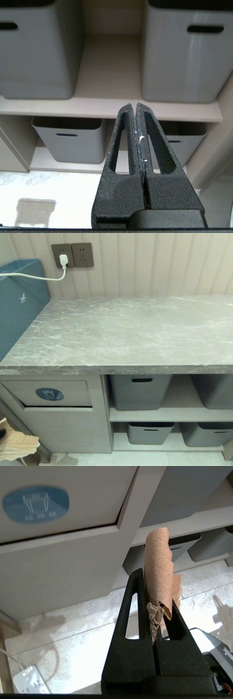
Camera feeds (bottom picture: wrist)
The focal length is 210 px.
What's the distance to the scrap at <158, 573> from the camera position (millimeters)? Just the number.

83

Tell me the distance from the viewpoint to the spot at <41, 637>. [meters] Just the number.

0.914

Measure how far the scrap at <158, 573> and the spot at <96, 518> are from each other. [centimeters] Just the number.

39.1

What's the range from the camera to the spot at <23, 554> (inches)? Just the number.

17.7

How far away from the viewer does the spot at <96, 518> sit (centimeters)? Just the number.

44.6

